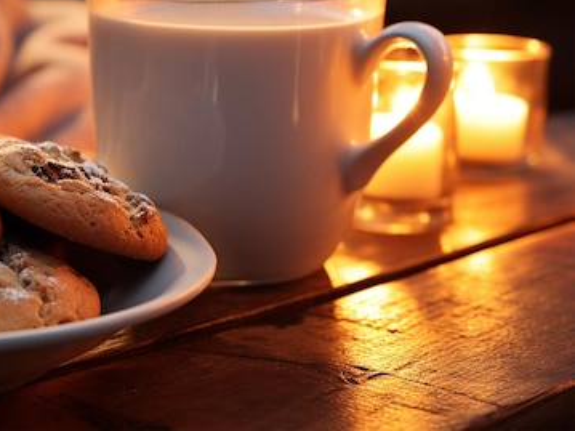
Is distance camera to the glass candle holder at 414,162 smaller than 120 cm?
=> Yes.
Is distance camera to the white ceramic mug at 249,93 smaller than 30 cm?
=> No.
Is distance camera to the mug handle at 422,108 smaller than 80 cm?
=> Yes.
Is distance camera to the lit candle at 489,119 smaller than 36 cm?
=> No.
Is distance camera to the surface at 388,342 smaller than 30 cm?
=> No.
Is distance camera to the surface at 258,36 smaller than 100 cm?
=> Yes.
